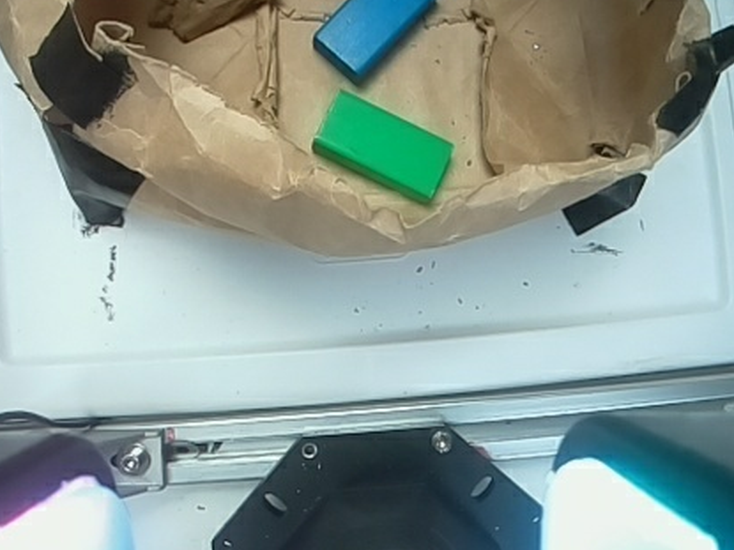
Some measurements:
The point at (138, 478) is at a depth of 10.4 inches.
The camera's distance to the point at (667, 312) comes out to 11.5 inches.
A string stretched from the point at (335, 27) to the point at (667, 312) would measure 8.3 inches.
By my estimate, the point at (303, 420) is 10.9 inches from the camera.
The point at (418, 398) and the point at (303, 420) are 2.2 inches apart.
